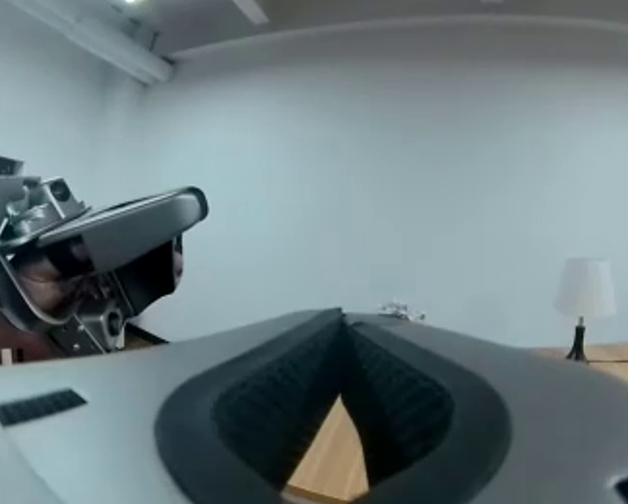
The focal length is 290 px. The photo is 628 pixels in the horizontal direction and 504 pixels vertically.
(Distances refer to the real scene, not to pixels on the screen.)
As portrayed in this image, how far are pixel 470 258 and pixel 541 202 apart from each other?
523 mm

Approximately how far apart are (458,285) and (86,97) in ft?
11.364

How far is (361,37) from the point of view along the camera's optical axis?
1.613 meters

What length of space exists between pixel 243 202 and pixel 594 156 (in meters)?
2.265

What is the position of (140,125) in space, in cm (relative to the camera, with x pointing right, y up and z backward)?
(-167.3, 110.3, -240.4)

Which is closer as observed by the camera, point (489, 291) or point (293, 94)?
point (489, 291)

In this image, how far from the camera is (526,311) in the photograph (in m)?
1.453

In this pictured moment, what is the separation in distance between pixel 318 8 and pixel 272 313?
2.119 metres

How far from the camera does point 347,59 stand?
5.462 feet

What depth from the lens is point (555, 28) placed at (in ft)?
3.766

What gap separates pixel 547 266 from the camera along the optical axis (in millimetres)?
1388

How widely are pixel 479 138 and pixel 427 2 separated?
953 millimetres

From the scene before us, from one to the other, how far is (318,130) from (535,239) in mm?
1473

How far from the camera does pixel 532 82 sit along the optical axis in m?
1.277

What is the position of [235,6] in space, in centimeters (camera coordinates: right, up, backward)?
(-70.9, 196.2, -184.7)

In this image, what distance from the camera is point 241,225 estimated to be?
2037mm

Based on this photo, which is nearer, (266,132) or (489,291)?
(489,291)

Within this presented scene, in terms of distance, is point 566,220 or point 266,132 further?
point 266,132

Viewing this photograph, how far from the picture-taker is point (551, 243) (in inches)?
53.83

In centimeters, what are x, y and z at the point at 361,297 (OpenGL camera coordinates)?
(27.8, -27.6, -177.7)

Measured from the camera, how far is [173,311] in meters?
2.315
